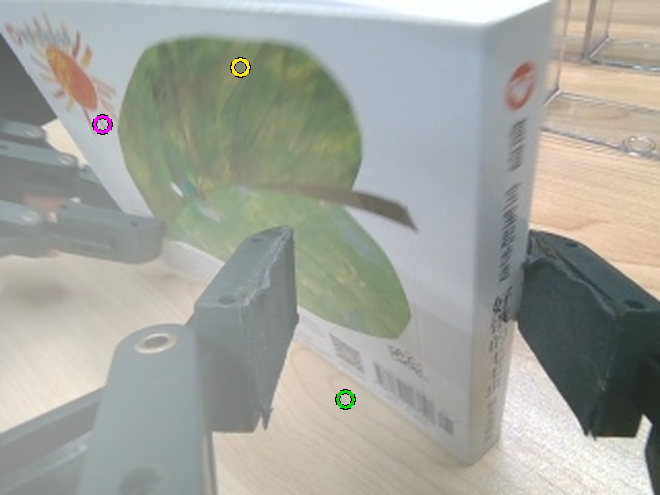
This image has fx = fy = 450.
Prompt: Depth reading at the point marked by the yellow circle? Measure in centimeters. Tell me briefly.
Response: 9.0 cm.

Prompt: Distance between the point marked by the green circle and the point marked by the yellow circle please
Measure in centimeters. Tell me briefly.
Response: Just about 12.1 cm.

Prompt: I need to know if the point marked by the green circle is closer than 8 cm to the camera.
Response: Nope

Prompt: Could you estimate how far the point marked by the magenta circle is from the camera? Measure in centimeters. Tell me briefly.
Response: It's roughly 18.8 cm from the lens.

